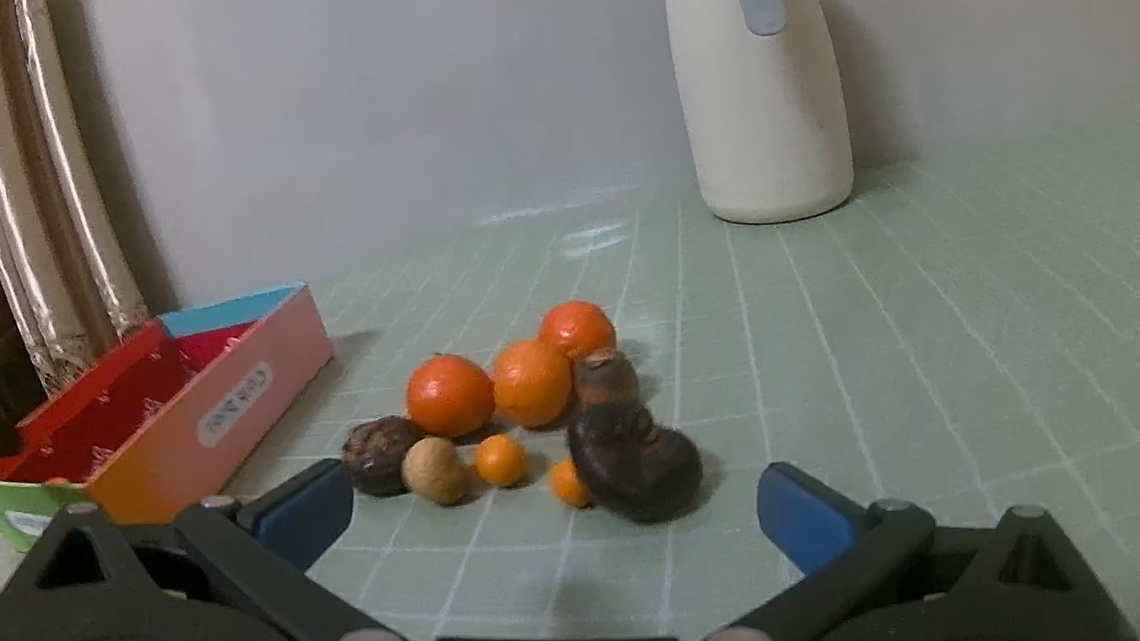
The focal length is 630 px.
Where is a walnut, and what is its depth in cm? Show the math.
Position in the image: (433, 469)
Edge pixels: (418, 442), (449, 504)
Span in the image = √((449 - 418)² + (504 - 442)²) = 69 px
Physical span ≈ 2.8 cm
Distance from the camera = focal length · physical span / span in the image = 630 · 2.8 / 69 = 25.6 cm
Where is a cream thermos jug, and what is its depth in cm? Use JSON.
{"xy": [763, 68], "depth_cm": 38.6}
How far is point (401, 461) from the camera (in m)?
0.255
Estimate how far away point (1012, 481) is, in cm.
16.2
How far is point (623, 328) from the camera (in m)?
0.352
